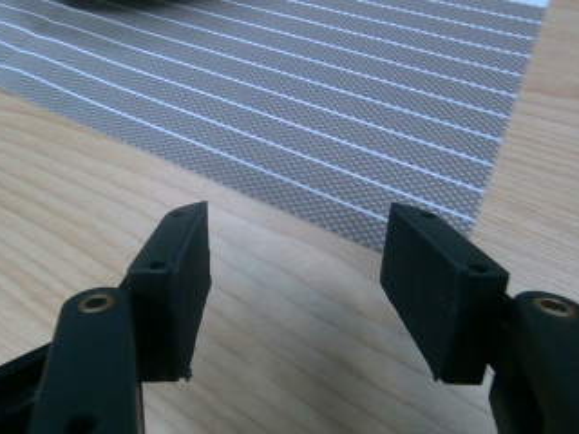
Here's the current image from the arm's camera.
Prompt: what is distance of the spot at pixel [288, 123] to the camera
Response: The camera is 158mm from the spot at pixel [288, 123].

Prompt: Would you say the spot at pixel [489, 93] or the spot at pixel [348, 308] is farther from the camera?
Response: The spot at pixel [489, 93] lies farther out.

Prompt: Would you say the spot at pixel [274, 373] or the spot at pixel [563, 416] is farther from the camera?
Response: The spot at pixel [274, 373], it's more distant.

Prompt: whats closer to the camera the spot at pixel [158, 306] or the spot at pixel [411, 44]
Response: The spot at pixel [158, 306] is closest.

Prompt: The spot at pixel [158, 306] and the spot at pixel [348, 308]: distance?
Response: Estimated: 68mm.

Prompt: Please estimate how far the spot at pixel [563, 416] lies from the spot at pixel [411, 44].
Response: Just about 166mm.

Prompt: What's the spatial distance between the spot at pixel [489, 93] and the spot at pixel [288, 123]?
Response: roughly 81mm

